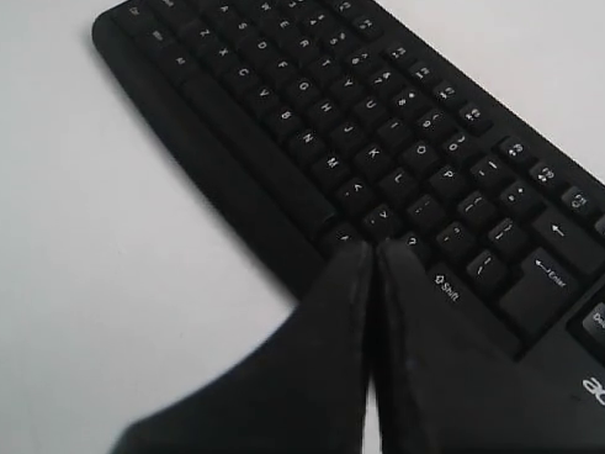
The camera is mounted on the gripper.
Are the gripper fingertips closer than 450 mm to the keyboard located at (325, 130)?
Yes
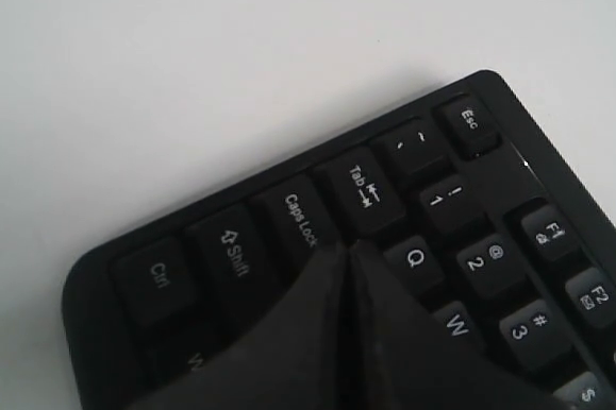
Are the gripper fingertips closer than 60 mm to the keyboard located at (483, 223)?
Yes
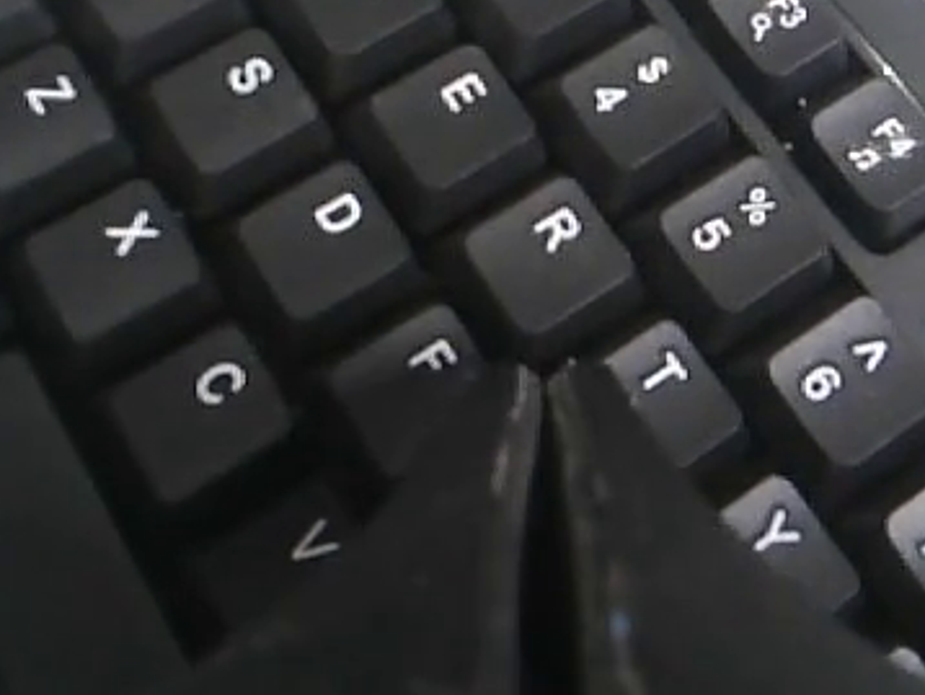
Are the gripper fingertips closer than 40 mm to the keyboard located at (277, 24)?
No
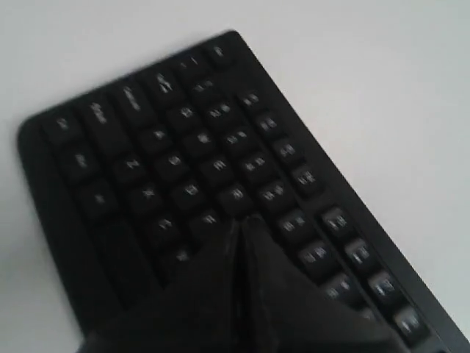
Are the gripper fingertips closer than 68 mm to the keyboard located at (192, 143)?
No
